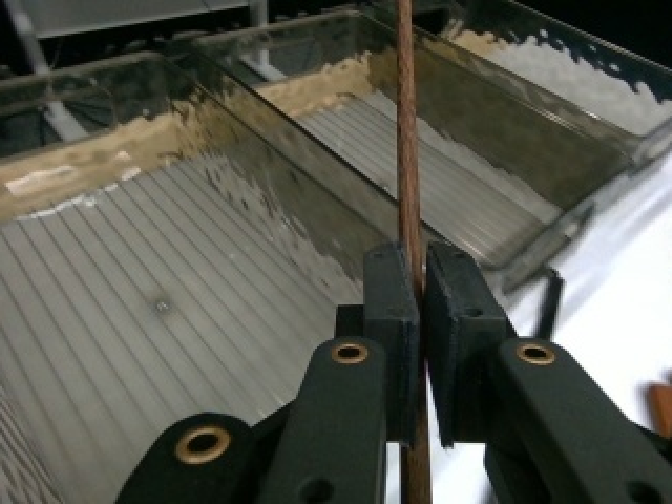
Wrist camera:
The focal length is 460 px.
Question: Which is nearest the camera out of pixel (122, 410) and pixel (24, 280)?
Answer: Pixel (122, 410)

Question: Which one is closer to the lens, pixel (34, 263) or pixel (467, 423), in this image?
Answer: Pixel (467, 423)

Question: Using depth, how far is pixel (57, 217) from pixel (34, 263)?
Answer: 3.8cm

Question: Give the 3D distance separating pixel (24, 280) and pixel (492, 259).
Answer: 27.8cm

